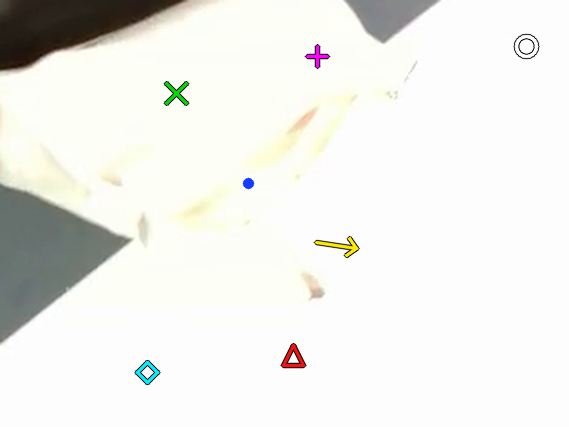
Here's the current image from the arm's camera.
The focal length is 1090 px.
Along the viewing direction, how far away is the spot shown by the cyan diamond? 63.2 centimetres
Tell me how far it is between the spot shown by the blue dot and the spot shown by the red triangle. 16.9 centimetres
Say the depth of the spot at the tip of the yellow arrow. 69.2 centimetres
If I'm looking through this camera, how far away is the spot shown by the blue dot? 50.9 centimetres
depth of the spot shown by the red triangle 64.5 centimetres
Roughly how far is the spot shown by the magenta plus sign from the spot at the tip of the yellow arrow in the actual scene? 19.2 centimetres
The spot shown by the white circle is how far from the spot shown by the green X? 39.4 centimetres
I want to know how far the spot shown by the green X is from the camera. 48.6 centimetres
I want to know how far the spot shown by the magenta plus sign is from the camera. 52.9 centimetres
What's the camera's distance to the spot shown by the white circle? 80.4 centimetres
